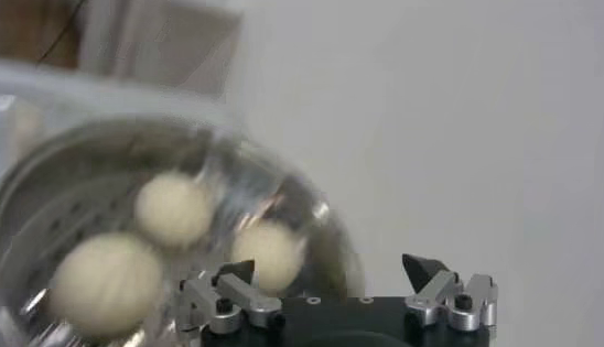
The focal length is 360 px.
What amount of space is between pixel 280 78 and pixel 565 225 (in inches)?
22.86

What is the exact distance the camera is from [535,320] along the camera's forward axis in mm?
406

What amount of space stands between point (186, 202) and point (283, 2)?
588mm

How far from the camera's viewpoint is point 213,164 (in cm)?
42.8

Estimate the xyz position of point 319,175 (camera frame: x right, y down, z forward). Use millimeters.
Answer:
(33, 4, 687)

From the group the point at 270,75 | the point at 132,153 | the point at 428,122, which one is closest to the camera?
the point at 132,153

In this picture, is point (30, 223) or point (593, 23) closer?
point (30, 223)

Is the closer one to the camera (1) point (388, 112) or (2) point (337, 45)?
(1) point (388, 112)

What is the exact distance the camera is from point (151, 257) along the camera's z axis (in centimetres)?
30.2

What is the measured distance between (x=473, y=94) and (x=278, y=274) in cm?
35.0

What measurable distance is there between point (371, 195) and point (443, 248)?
0.145 m

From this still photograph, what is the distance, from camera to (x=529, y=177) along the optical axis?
1.398 feet

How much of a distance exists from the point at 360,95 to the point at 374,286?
320 millimetres

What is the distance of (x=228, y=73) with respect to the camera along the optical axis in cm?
94.3

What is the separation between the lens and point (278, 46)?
795mm

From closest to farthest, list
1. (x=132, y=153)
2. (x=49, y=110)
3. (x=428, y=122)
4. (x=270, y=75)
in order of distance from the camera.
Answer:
(x=132, y=153) → (x=428, y=122) → (x=49, y=110) → (x=270, y=75)

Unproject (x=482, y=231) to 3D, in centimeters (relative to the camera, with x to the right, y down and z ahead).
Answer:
(23.4, 7.6, 46.1)

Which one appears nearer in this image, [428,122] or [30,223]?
[30,223]

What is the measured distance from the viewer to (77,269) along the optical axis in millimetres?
265

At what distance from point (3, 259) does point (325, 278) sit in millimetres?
277

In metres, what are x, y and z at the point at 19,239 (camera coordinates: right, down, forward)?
(-0.224, 0.052, 0.291)

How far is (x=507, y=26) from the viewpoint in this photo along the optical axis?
1.498 ft

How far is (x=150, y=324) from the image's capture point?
0.294 metres
